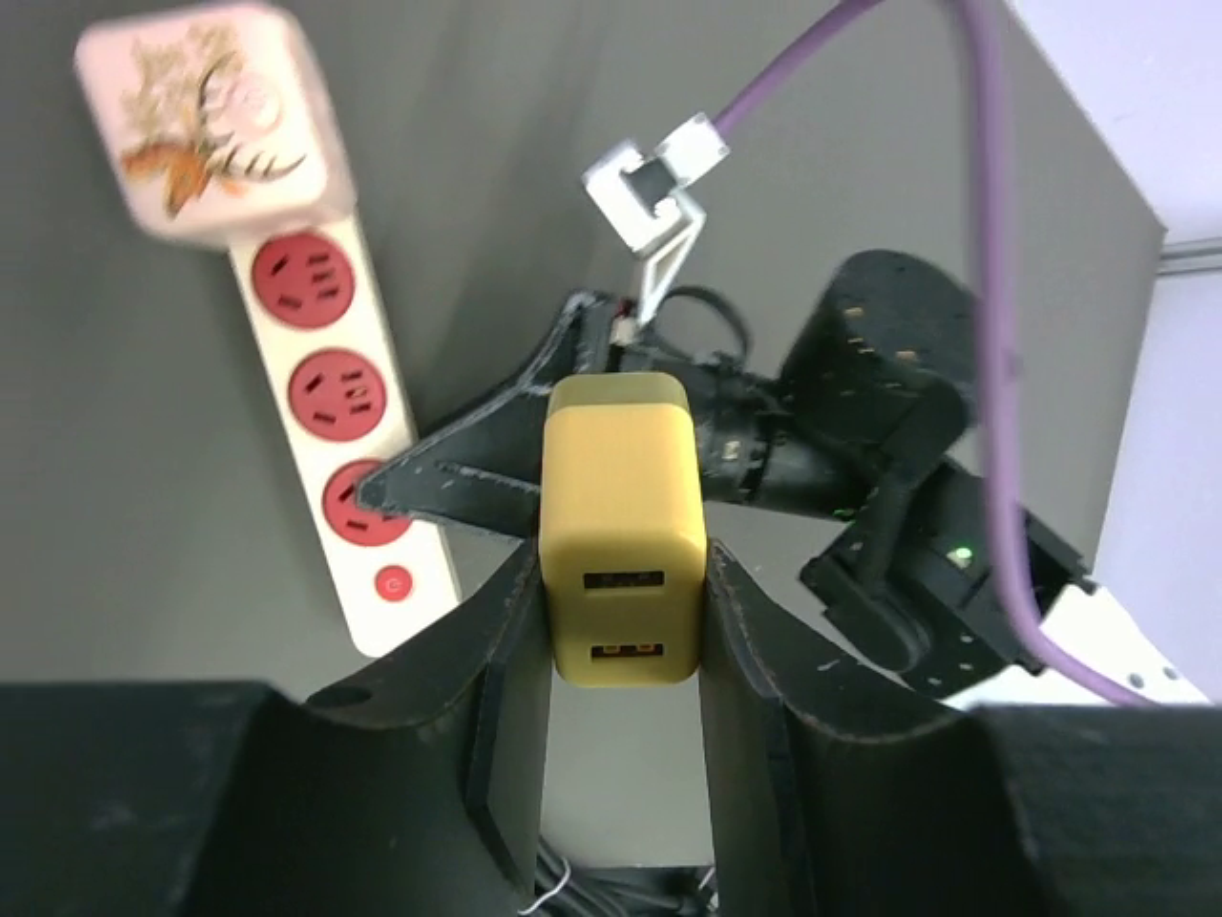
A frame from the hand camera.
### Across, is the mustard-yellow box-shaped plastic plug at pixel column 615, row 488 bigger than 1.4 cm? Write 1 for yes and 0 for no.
1

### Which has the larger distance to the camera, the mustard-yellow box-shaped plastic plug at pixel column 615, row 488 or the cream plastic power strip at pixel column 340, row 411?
cream plastic power strip

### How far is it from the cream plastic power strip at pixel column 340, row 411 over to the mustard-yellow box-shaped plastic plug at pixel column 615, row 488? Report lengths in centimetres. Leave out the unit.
21.0

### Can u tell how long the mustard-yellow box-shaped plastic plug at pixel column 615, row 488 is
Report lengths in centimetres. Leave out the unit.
5.9

